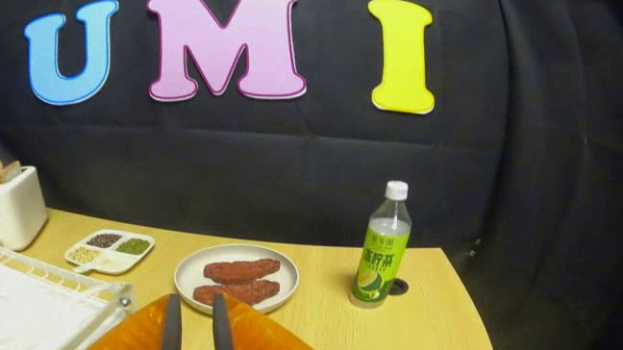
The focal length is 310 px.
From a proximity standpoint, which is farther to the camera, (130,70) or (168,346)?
(130,70)

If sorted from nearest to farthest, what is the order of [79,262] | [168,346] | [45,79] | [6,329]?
[168,346], [6,329], [79,262], [45,79]

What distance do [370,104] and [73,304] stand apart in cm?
69.8

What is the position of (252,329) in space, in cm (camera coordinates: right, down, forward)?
(-1.8, 6.9, 10.9)

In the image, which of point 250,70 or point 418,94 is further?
point 418,94

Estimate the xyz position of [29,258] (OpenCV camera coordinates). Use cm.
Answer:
(-40.3, 15.4, 31.2)

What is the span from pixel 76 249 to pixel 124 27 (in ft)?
1.894

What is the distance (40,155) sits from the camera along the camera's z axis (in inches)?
23.99

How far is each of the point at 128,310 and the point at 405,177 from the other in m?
0.634

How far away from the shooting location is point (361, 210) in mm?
730

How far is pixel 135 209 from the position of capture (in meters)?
0.675

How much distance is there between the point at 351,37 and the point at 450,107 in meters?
0.298

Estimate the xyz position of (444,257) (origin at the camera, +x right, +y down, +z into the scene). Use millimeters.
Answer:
(295, 188, 602)

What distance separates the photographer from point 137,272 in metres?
0.457

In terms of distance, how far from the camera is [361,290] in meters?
0.439

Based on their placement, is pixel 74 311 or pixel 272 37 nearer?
pixel 74 311

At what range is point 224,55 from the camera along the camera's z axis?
0.594m

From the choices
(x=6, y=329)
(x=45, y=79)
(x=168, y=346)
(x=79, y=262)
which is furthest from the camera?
(x=45, y=79)

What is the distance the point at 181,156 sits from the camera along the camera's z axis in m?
0.648

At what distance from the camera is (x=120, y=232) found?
558mm

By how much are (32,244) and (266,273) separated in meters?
0.508

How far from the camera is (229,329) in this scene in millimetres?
105

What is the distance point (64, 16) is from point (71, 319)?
2.604 ft
